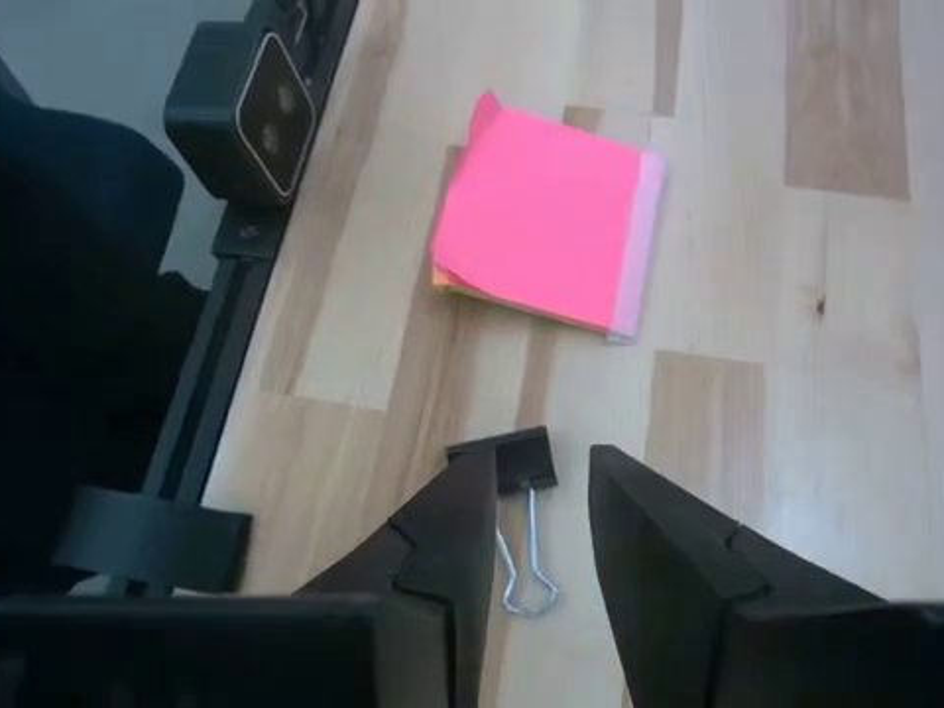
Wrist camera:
The binder clip located at x=522, y=449 has a depth from the camera of 0.202 meters.
